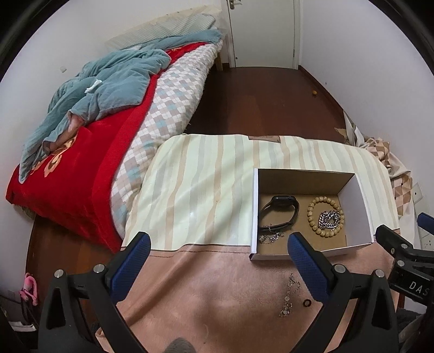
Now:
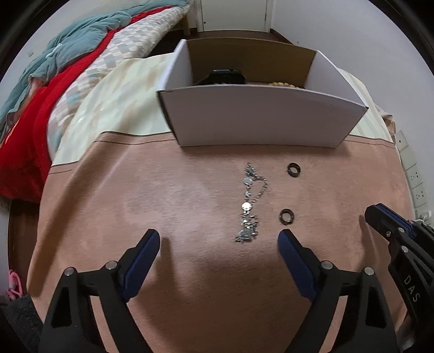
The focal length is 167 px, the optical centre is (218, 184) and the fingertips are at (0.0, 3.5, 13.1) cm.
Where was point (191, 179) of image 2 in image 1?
[257, 282]
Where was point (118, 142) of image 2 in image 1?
[202, 251]
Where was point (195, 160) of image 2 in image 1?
[260, 270]
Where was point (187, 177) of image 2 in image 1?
[255, 282]
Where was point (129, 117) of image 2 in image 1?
[211, 234]
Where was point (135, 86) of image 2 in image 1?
[203, 185]
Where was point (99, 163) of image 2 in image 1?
[188, 266]
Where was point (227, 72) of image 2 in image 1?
[285, 200]
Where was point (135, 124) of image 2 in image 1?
[214, 237]
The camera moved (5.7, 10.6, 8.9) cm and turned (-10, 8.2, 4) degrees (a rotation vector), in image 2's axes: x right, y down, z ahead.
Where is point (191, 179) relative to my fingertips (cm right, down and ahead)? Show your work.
In image 1: (257, 282)
Lens distortion: too large to triangulate
Depth ~ 14.5 cm
Right of the camera = (x - centre x) * depth / focal length = (191 - 218) * 14.5 / 167 = -2.3 cm
Down from the camera = (y - centre y) * depth / focal length = (179 - 184) * 14.5 / 167 = -0.4 cm
From the fingertips = (right, down, depth) - fingertips = (-2.3, -0.4, 14.5) - (0.0, 3.5, 13.1) = (-2.3, -3.9, 1.4) cm
Between the fingers? no
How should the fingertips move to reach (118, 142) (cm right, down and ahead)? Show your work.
In image 1: (202, 251)
Lens distortion: too large to triangulate
Depth ~ 15.5 cm
Right of the camera ~ -11.0 cm
Down from the camera ~ -4.5 cm
From the fingertips = (right, down, depth) - fingertips = (-11.0, -4.5, 15.5) - (0.0, 3.5, 13.1) = (-11.0, -8.0, 2.4) cm
Between the fingers? no
